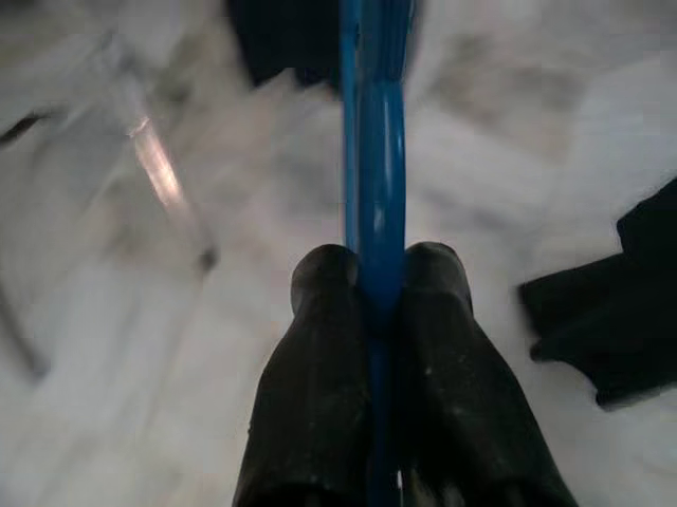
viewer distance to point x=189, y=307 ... 0.757 m
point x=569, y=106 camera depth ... 0.871 m
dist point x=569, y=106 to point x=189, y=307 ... 0.857 m
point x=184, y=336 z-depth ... 0.739 m
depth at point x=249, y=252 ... 0.785 m
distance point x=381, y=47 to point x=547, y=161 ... 0.866 m
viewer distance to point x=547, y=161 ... 0.828 m
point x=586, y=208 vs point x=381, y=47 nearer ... Point x=381, y=47
